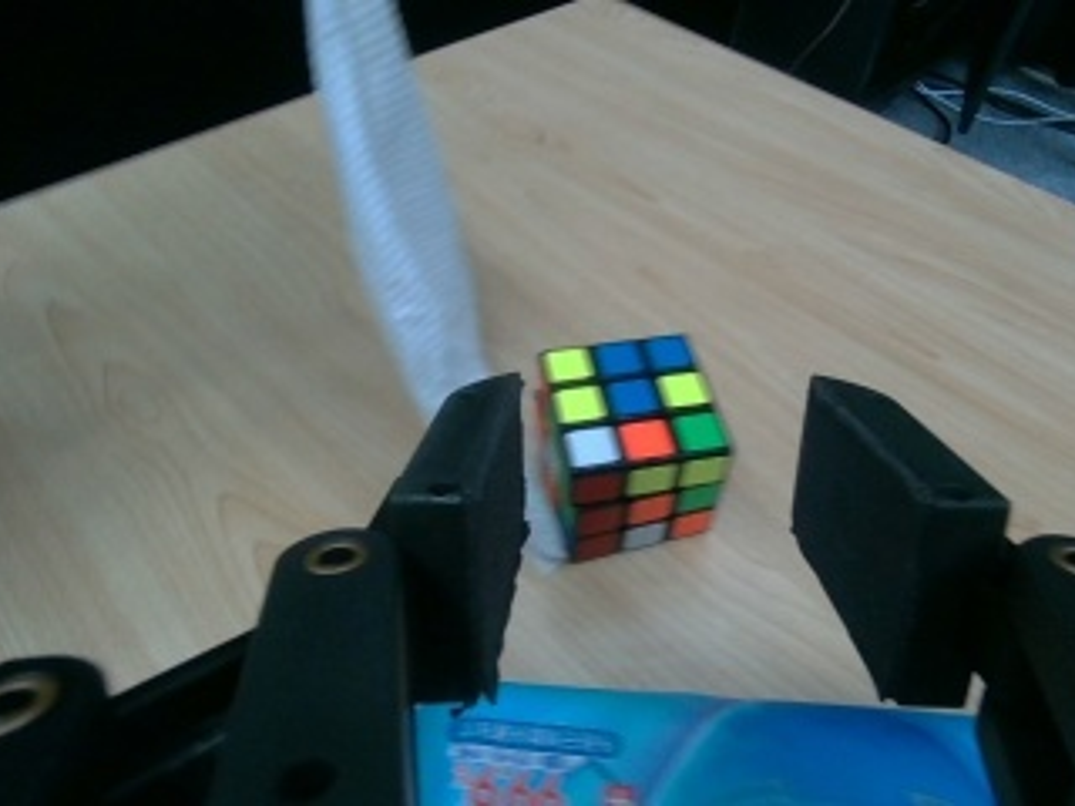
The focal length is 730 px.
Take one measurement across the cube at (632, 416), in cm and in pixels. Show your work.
Physical size ~ 7.4 cm
Edge pixels: (624, 344), (647, 544)
Apparent size = sqrt((647 - 624)**2 + (544 - 344)**2) = 201 px
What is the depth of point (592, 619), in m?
0.258
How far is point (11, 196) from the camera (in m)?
0.451
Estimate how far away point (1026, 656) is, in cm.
6.4
